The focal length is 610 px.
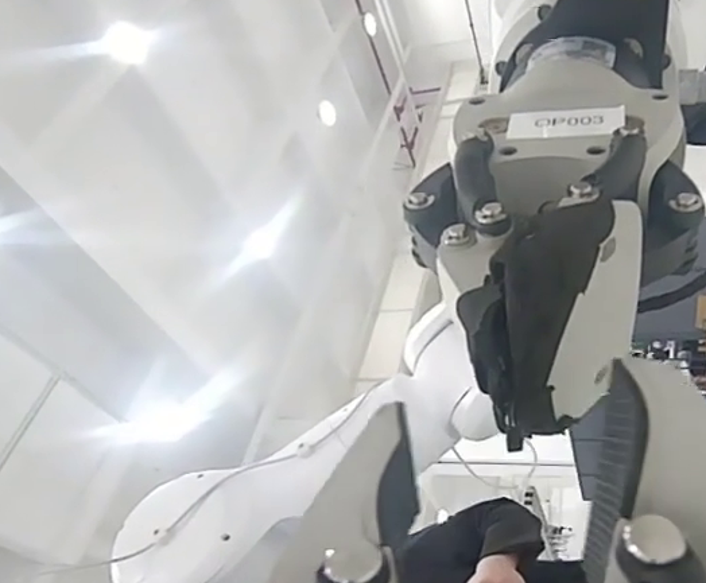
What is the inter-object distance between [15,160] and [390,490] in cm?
387.5

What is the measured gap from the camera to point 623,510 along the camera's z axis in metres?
0.08

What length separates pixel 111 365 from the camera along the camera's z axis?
13.032 feet

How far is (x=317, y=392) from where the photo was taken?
4898 millimetres

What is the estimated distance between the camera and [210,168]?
14.672 feet

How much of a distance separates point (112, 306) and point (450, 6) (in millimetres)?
4036

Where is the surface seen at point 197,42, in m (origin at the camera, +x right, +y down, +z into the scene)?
(-0.877, -1.487, 4.480)

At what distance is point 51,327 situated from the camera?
3730mm

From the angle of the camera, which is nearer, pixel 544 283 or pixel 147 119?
pixel 544 283

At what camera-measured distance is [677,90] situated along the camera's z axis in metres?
0.22

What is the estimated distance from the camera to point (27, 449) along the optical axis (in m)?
3.49

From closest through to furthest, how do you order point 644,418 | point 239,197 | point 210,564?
point 644,418 → point 210,564 → point 239,197

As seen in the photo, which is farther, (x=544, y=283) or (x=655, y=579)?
(x=544, y=283)

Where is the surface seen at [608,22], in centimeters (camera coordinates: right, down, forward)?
(9.0, -9.2, 21.4)

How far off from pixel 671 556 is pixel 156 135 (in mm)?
4397

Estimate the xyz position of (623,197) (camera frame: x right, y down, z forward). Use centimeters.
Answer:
(7.2, -2.5, 15.5)

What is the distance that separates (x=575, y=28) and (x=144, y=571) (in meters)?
0.46

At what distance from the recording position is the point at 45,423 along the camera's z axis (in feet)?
11.74

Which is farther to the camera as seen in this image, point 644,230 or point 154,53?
point 154,53

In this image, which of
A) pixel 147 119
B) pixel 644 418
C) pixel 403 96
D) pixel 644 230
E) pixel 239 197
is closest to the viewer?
pixel 644 418

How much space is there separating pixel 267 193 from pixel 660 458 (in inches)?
190.45

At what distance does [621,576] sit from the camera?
70 millimetres

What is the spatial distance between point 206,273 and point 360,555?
14.357 feet
